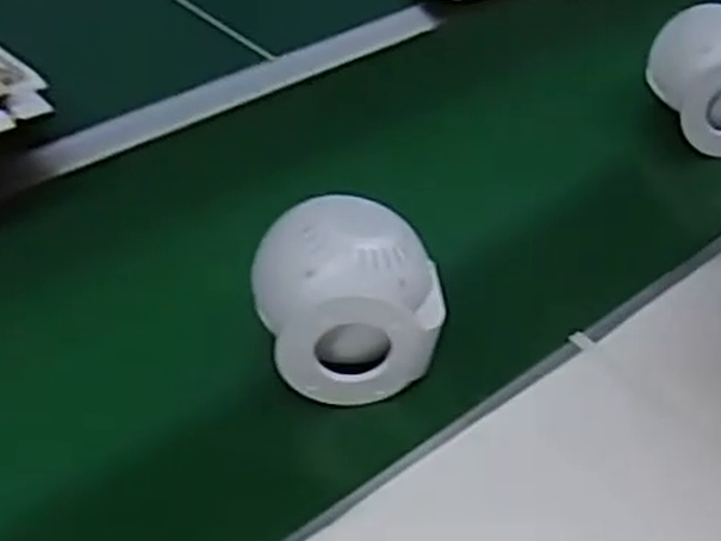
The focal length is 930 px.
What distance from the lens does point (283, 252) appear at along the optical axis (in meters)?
0.591

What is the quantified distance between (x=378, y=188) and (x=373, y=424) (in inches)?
11.80

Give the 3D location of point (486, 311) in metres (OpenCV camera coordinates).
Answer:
(0.117, 0.037, 0.846)

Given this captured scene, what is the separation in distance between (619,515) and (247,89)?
500 mm

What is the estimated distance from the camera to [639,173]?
847mm

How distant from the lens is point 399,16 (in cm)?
99.3

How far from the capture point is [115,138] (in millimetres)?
852

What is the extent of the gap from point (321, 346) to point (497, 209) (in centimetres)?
33.7

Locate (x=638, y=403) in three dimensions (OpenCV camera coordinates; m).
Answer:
(0.185, 0.088, 0.596)

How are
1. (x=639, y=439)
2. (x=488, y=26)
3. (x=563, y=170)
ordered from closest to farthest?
(x=639, y=439) < (x=563, y=170) < (x=488, y=26)

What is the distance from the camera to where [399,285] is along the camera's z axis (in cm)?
58.8

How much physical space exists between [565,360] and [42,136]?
0.469 meters

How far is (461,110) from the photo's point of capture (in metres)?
0.891

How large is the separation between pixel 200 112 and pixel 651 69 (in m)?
0.388

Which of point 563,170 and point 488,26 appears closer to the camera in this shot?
point 563,170

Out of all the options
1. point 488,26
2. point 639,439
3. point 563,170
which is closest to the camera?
point 639,439

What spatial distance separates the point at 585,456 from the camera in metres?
0.601

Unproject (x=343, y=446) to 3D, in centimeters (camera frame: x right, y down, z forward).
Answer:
(-0.8, 11.6, 62.3)

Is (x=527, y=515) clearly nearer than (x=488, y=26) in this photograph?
Yes

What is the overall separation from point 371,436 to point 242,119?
0.349 metres

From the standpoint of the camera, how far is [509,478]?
1.988 ft

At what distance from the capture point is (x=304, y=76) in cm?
88.6
